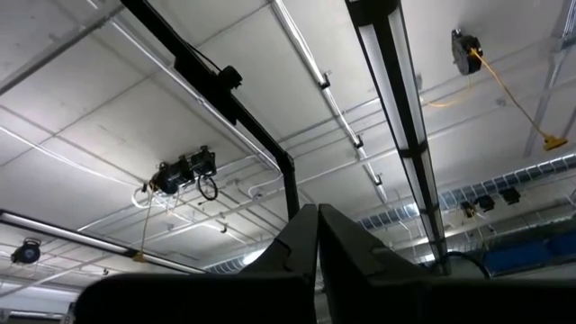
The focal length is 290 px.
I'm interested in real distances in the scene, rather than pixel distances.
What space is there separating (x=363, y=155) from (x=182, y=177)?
6.427ft

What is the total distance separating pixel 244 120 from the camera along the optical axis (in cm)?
87.6

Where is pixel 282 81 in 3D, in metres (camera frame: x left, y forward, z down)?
(0.057, 2.365, -0.669)

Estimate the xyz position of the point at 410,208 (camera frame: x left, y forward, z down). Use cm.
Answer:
(-174.4, 415.9, 64.0)

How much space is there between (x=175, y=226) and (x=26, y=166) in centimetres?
168.6

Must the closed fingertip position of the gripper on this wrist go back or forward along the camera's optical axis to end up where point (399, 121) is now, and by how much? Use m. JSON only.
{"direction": "forward", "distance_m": 1.709}

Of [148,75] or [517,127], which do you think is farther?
[517,127]

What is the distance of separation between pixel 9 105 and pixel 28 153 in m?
0.53

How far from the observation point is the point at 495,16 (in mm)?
2136

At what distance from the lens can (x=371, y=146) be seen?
3.19 m

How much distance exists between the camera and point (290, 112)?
104.46 inches

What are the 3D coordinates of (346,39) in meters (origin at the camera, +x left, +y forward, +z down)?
(-0.427, 2.141, -0.920)

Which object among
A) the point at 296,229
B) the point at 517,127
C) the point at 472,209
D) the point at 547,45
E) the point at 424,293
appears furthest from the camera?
the point at 472,209

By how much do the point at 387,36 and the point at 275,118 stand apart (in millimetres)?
1513

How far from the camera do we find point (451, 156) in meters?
3.43

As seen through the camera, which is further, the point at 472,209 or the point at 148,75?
the point at 472,209

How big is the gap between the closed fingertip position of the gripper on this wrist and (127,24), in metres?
2.22

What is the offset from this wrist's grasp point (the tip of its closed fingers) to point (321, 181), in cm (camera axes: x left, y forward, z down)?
(-38.8, 346.1, 19.7)

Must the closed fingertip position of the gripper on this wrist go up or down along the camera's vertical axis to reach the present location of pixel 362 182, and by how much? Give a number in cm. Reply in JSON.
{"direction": "down", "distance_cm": 21.5}

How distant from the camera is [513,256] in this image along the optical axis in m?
3.08

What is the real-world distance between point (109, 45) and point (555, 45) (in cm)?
343.8

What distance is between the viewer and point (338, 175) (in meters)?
3.53

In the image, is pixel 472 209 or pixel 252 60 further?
pixel 472 209

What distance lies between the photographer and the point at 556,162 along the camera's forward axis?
3654mm

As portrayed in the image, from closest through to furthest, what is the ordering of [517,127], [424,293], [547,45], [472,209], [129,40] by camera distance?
[424,293]
[129,40]
[547,45]
[517,127]
[472,209]

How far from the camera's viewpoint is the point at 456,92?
2.68 meters

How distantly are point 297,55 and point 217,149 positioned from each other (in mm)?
1239
